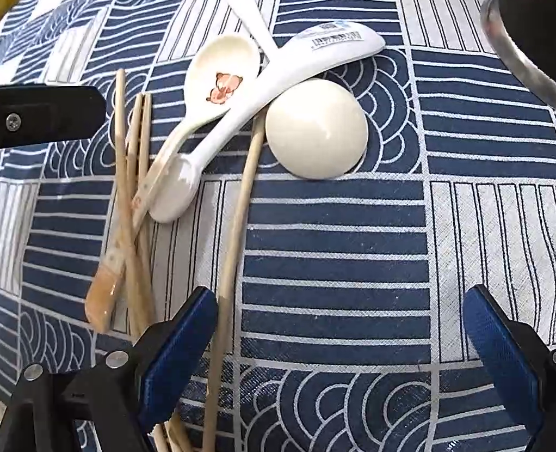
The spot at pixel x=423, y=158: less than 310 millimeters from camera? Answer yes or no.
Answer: Yes.
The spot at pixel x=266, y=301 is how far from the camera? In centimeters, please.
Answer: 12.6 centimeters.
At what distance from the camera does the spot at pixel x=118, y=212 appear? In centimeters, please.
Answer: 15.4 centimeters.
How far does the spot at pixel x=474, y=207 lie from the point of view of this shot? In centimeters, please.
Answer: 11.7 centimeters.
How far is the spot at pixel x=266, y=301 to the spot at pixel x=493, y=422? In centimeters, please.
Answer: 10.2 centimeters.
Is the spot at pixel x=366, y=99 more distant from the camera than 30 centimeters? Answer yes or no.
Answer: No.
